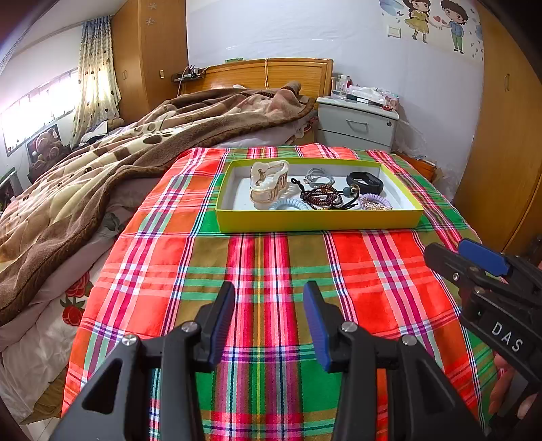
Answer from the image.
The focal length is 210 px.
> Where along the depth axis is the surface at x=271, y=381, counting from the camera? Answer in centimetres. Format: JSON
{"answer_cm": 12.8}
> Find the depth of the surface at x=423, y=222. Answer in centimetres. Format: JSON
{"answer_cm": 25.9}
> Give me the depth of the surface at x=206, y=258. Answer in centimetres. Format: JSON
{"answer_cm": 22.1}
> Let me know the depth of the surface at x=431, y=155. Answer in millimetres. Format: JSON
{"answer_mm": 1022}
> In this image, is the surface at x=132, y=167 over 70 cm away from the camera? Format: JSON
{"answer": false}
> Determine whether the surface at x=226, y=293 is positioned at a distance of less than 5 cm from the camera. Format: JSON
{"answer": false}
